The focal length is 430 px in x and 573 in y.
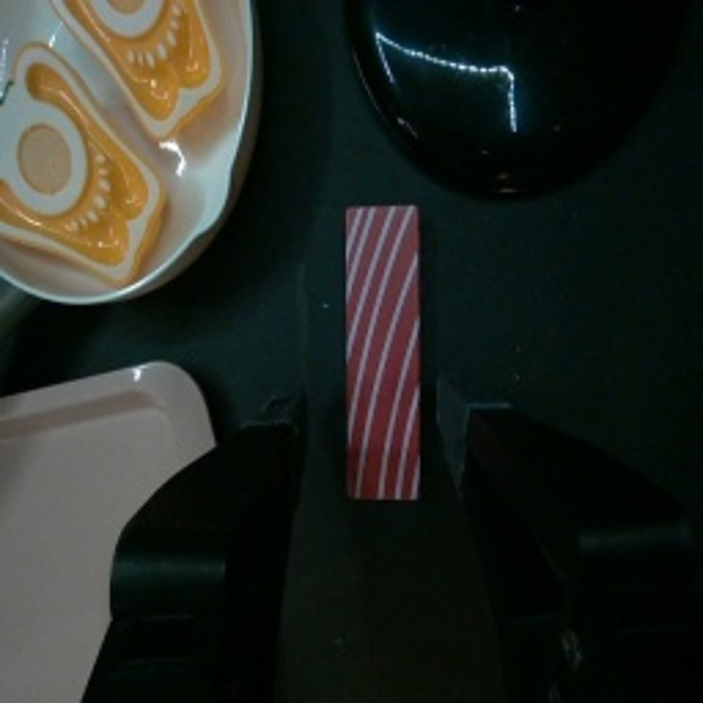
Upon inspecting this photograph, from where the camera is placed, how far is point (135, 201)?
0.131 meters

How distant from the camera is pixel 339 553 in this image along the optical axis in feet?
0.498

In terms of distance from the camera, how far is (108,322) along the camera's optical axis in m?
0.159

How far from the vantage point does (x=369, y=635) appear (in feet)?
0.496

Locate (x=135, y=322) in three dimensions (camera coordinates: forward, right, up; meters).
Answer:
(0.158, -0.080, 0.007)

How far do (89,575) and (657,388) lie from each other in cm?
20.6

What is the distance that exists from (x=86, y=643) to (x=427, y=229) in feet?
0.558

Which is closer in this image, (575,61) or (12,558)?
(575,61)

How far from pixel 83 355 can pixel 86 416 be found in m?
0.018

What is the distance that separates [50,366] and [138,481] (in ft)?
0.159

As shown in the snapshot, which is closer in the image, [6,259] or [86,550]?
[6,259]

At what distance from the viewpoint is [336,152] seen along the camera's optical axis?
0.148 metres

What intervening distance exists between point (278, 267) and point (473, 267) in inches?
2.62

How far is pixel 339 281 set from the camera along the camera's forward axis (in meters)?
0.149

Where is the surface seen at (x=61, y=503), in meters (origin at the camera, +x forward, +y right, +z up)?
(0.161, -0.110, -0.044)

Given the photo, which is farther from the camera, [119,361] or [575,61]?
[119,361]

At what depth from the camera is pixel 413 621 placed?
14.9 cm

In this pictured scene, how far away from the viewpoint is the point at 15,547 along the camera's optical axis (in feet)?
0.537

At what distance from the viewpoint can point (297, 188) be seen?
5.88 inches

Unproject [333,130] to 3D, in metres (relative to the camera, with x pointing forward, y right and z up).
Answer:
(0.148, -0.007, 0.056)

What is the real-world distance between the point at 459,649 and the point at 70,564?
14.5 cm
